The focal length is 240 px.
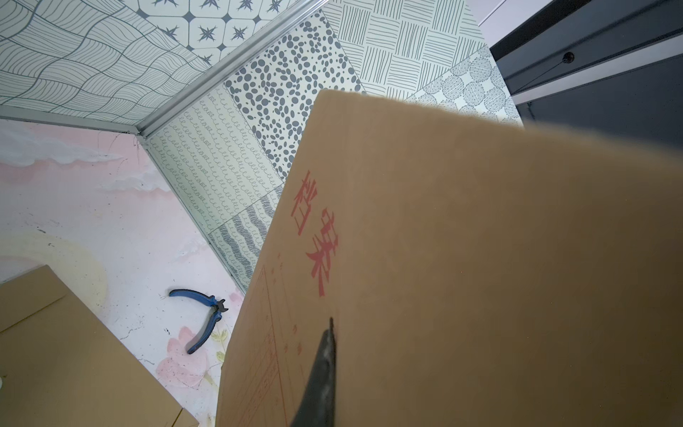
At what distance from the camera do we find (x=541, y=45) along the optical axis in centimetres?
230.7

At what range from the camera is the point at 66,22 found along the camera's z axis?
1.190 feet

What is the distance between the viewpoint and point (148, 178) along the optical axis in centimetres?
60.8

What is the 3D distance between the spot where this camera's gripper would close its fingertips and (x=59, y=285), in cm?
48.0

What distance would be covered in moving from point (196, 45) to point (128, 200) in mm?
366

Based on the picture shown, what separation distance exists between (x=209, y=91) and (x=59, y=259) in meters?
0.519

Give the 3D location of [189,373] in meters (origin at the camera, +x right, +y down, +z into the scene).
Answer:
(-0.279, 0.295, 0.454)

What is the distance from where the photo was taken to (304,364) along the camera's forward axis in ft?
0.330

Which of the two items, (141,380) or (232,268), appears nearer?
(141,380)

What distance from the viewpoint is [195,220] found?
767 millimetres

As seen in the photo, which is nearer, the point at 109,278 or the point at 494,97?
the point at 109,278

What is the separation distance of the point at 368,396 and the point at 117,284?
0.539 metres

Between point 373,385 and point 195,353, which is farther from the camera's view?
point 195,353

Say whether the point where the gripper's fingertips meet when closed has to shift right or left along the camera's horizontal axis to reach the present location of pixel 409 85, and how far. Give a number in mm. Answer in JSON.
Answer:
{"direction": "right", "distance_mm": 205}

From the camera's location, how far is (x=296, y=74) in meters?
0.687

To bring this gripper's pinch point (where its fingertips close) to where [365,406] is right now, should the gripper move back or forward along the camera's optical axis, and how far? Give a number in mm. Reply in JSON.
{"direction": "back", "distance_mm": 35}

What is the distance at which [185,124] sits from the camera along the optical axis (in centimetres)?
72.0

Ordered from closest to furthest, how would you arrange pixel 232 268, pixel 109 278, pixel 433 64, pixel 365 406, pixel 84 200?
pixel 365 406, pixel 109 278, pixel 84 200, pixel 433 64, pixel 232 268

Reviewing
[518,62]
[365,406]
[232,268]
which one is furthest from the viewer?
[518,62]

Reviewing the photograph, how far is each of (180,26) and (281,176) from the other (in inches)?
15.19

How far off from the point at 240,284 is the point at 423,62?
84.1 centimetres

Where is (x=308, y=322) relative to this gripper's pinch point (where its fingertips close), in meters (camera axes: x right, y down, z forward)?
(-0.012, -0.004, 0.008)

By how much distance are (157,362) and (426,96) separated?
830mm

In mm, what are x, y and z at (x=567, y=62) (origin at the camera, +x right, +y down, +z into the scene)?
(2331, -1369, 2411)

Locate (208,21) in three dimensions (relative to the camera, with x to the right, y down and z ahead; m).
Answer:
(-0.279, -0.379, 0.522)

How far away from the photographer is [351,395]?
65 millimetres

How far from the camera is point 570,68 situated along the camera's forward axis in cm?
242.5
